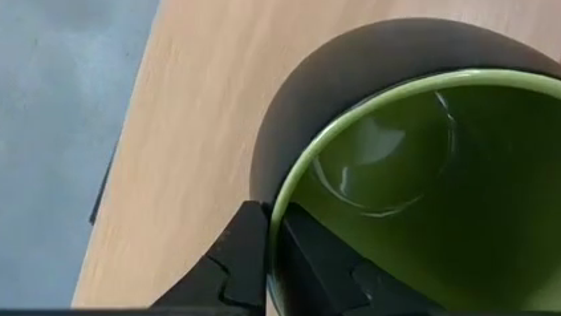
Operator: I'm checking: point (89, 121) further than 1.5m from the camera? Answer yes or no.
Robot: No.
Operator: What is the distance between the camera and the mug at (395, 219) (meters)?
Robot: 0.17m.
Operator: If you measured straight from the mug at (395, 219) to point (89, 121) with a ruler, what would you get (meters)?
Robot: 1.12m.
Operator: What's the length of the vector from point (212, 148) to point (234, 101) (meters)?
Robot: 0.03m.
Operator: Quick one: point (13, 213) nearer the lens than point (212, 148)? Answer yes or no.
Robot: No.
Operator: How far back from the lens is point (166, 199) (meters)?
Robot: 0.26m.
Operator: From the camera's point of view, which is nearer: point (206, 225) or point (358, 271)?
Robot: Point (358, 271).
